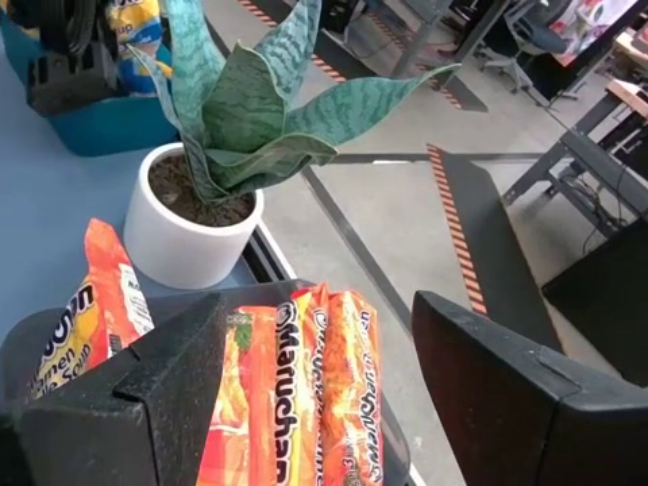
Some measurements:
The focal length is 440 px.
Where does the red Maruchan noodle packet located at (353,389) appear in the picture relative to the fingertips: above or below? The red Maruchan noodle packet located at (353,389) appears below the fingertips in the picture.
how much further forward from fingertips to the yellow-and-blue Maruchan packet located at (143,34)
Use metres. Estimated 0.327 m.
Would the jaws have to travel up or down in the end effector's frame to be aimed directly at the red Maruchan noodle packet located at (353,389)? For pointing at the red Maruchan noodle packet located at (353,389), the required vertical shift in the gripper frame is down.
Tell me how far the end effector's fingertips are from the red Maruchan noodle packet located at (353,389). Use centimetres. Approximately 13.8 cm.
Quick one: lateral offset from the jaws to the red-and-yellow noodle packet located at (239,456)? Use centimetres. 3.1 cm left to line up with the red-and-yellow noodle packet located at (239,456).
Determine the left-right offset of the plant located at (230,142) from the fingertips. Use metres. My estimate is 0.047 m left.
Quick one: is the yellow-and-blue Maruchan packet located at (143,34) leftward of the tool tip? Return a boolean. True
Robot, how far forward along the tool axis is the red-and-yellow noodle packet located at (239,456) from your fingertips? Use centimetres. About 4.1 cm, forward only.
